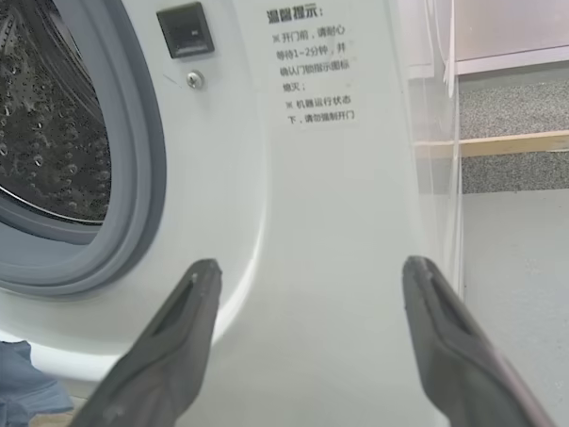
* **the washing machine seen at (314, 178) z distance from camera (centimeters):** 20.7
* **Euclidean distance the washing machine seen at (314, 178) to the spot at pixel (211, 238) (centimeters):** 9.5
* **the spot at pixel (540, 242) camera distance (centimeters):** 68.4
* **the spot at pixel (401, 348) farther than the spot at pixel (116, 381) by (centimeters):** 17.5
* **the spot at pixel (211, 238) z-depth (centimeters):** 27.7
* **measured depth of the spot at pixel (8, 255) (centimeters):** 37.7
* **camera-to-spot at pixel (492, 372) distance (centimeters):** 7.2
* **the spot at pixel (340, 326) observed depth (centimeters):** 25.6
